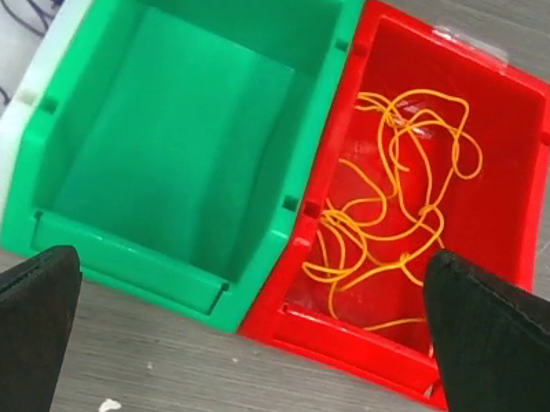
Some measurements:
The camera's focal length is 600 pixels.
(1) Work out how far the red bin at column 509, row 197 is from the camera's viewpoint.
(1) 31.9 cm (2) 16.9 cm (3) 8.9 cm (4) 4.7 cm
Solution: (1)
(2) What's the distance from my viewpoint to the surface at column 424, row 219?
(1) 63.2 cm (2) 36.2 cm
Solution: (2)
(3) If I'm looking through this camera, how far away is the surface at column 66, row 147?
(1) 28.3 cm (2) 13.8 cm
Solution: (1)
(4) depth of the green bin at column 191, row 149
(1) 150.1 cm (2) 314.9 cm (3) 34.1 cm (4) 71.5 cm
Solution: (3)
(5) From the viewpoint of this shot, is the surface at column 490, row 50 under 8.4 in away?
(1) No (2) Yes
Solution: (1)
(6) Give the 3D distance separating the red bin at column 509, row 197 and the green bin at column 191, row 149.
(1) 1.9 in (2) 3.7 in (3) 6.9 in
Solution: (3)
